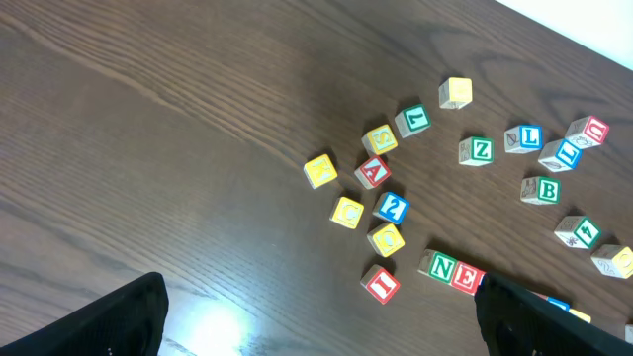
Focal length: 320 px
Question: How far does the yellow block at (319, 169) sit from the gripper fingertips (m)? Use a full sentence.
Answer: The straight-line distance between the gripper tips and the yellow block at (319, 169) is 0.28 m.

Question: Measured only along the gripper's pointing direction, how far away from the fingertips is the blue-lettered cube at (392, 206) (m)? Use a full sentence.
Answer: Projected onto the approach axis, the distance from the fingertips to the blue-lettered cube at (392, 206) comes to 0.26 m.

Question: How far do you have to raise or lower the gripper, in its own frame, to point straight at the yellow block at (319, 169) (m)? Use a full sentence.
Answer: The gripper's vertical error to the yellow block at (319, 169), expressed in its own frame, is 0.08 m down.

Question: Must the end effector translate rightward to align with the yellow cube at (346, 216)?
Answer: Yes.

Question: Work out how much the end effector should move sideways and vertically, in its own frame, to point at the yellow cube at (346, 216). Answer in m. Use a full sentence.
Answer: Aligning the claw with the yellow cube at (346, 216) in gripper coordinates takes 0.03 m to the right and 0.13 m down.

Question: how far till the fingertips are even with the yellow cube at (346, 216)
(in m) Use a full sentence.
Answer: The fingertips would draw even with the yellow cube at (346, 216) after a forward move of 0.25 m.

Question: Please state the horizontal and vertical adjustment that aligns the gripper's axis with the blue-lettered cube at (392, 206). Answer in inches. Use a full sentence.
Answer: To center the blue-lettered cube at (392, 206) on the tool axis, the gripper moves 3 in to the right and 5 in down.

